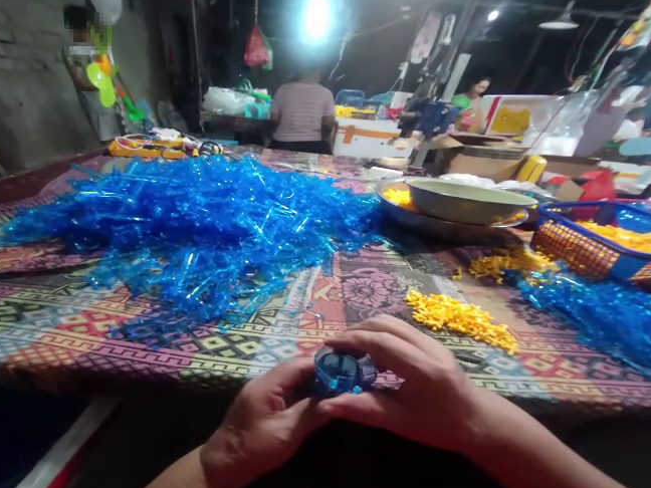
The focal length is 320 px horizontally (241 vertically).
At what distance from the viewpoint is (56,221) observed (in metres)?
0.518

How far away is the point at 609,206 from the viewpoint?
0.774 meters

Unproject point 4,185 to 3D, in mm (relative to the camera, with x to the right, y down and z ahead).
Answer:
(-805, -194, 740)

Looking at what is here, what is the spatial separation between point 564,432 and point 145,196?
76.0cm

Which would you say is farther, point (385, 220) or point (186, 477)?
point (385, 220)

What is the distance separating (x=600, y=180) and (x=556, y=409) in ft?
2.603

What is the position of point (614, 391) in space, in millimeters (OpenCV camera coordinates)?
(354, 242, 408)

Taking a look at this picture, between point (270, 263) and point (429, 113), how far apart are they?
3.233 ft

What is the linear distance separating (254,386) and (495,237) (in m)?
0.801

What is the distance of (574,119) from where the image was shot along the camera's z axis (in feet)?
4.563

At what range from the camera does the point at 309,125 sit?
229.1 cm

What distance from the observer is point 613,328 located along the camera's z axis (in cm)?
49.7

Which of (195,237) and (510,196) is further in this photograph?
(510,196)

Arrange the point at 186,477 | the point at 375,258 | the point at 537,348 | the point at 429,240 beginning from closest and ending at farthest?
the point at 186,477, the point at 537,348, the point at 375,258, the point at 429,240

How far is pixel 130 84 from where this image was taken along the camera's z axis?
4.044 meters

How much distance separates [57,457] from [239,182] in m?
0.601

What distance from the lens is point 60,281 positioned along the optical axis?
0.443m

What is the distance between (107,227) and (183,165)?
0.695ft

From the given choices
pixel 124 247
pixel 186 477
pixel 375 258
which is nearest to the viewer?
pixel 186 477

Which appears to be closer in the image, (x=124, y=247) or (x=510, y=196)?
(x=124, y=247)

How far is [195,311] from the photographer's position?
0.414 metres

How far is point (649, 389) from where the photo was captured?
420mm

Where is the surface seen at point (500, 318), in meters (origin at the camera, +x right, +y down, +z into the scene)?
(0.273, 0.157, 0.517)
